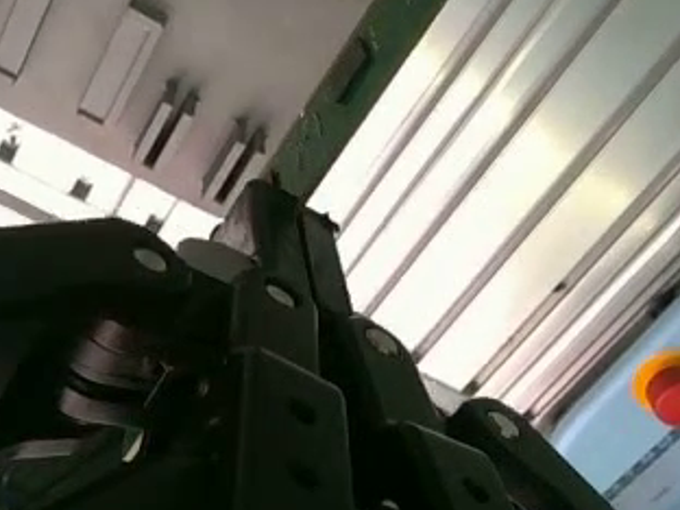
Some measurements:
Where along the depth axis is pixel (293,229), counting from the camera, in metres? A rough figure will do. about 0.15 metres
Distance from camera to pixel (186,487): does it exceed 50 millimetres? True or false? true
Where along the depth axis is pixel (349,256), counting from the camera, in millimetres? about 445 millimetres
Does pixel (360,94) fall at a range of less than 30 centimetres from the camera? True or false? true
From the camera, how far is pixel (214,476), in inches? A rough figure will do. about 3 inches
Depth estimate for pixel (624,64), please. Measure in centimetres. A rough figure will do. about 41 centimetres
